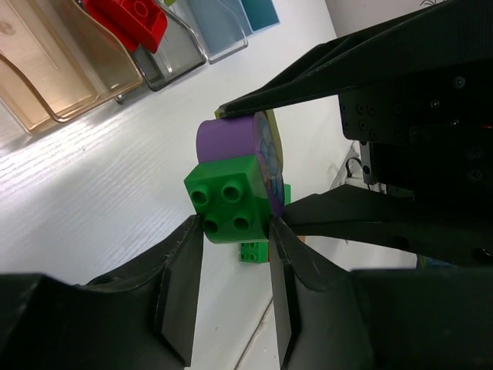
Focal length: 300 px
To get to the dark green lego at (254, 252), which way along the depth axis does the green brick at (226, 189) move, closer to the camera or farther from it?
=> farther
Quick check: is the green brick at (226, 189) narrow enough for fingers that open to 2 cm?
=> no
